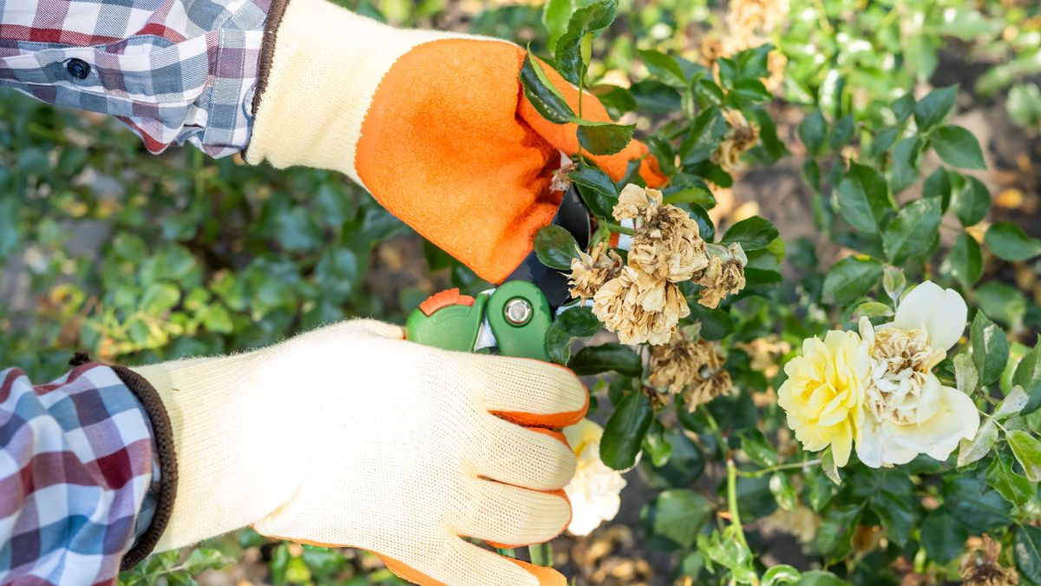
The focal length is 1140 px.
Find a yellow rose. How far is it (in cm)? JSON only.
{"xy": [826, 392], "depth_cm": 50.7}
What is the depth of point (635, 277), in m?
0.51
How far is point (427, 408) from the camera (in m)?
0.58
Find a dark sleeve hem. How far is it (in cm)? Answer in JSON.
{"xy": [165, 464], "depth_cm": 55.8}
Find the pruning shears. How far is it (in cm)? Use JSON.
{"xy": [505, 304], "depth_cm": 60.7}
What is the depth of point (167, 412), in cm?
57.2
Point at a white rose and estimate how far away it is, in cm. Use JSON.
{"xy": [912, 383], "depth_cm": 48.8}
